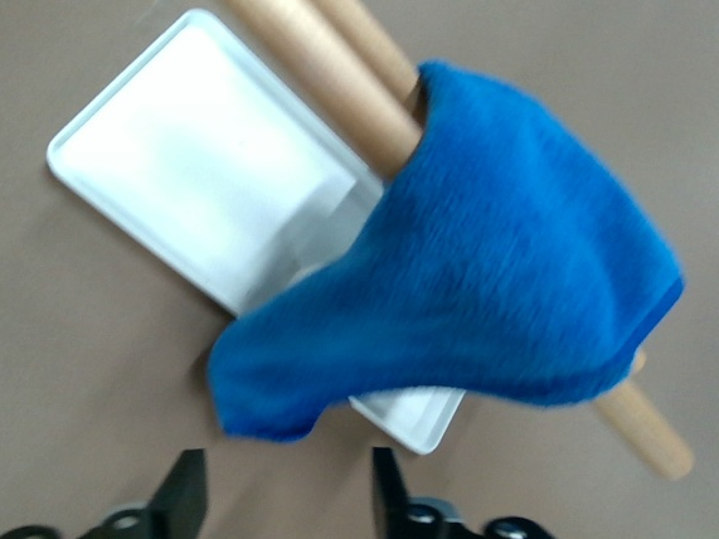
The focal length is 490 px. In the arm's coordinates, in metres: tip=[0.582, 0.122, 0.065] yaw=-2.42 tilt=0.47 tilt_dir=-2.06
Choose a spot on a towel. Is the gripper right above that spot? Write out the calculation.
Towel: at (508, 275)
Where the gripper would land: (245, 439)
Error right in the image ≈ 0.036 m
Error up in the image ≈ 0.061 m
Image right, in the arm's axes = (cos(yaw), sin(yaw)) = (cos(-2.42), sin(-2.42)) = (-0.751, -0.661)
Image up, in the arm's axes = (-sin(yaw), cos(yaw)) = (0.661, -0.751)
Move = error right × image right + error up × image up = 0.036 × (-0.751, -0.661) + 0.061 × (0.661, -0.751) = (0.013, -0.070) m
Goal = tip + move = (0.582, 0.122) + (0.013, -0.070) = (0.595, 0.052) m
Length of the move = √(0.013² + (-0.070)²) = 0.071 m
Lined up (within 0.02 m)? 0.071 ≥ 0.02, so no
